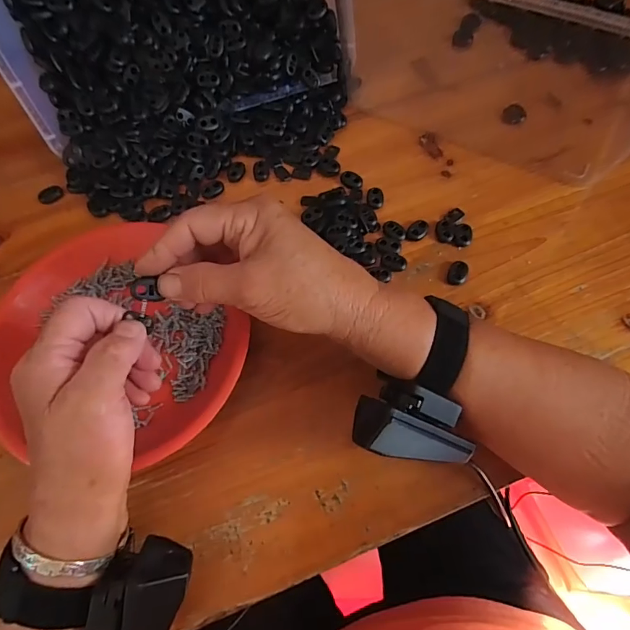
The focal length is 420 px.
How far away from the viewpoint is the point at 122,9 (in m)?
0.38

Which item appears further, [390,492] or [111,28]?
[111,28]

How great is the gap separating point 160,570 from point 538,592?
1.283 feet

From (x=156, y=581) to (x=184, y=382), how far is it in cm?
14.0

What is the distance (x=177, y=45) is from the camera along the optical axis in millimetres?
386

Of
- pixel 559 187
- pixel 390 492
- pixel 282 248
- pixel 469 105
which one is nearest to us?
pixel 282 248

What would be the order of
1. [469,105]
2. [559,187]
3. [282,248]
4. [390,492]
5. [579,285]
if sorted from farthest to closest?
[469,105] → [559,187] → [579,285] → [390,492] → [282,248]

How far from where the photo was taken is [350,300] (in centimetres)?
23.3

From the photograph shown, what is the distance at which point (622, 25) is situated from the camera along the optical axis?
257 millimetres

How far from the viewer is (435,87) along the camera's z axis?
438mm

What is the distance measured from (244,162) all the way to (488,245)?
236 mm

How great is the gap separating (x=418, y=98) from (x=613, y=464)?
0.37 m

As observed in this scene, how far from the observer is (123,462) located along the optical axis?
0.22m

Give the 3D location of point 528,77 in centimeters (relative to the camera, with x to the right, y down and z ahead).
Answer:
(22.0, -24.4, 43.7)

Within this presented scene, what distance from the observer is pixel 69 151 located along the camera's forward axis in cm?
39.0

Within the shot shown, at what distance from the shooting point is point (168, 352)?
0.33 meters

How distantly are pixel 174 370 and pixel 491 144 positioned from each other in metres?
0.36

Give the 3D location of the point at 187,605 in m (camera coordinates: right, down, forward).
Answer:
(-0.082, 0.188, 0.275)

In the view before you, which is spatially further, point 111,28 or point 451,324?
point 111,28

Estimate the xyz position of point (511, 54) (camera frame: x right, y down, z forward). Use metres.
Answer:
(0.209, -0.278, 0.453)

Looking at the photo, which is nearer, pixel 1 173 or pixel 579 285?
pixel 579 285

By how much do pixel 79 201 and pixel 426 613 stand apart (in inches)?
18.67

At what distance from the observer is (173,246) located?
241 millimetres
